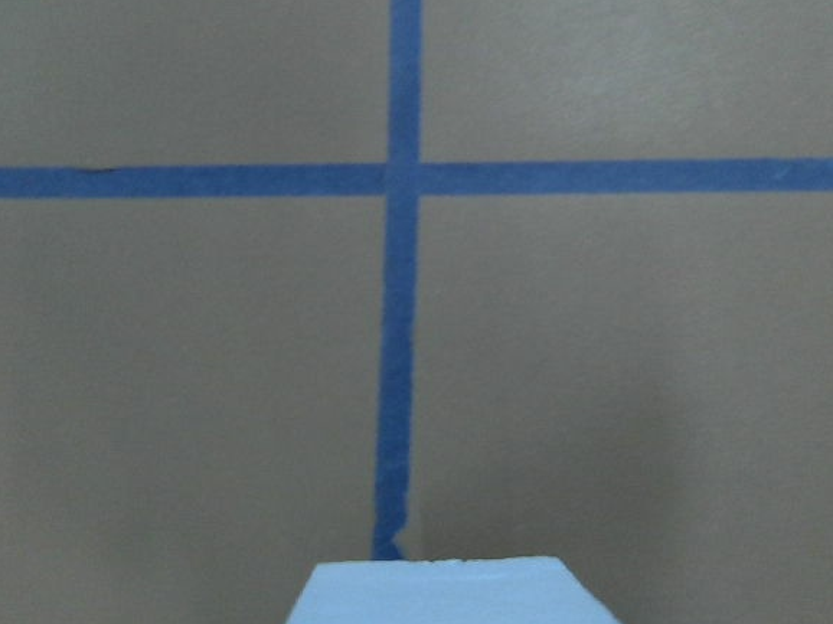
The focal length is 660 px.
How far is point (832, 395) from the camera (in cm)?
18.3
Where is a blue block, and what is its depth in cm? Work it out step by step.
Pixel: (509, 614)
Edge pixels: (291, 614), (610, 614)
Apparent size = 610 − 291 = 319 px
True size ≈ 5.6 cm
Depth = focal length × true size ÷ apparent size = 660 × 5.6 ÷ 319 = 11.6 cm
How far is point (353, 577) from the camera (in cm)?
13.6
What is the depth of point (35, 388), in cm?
19.7
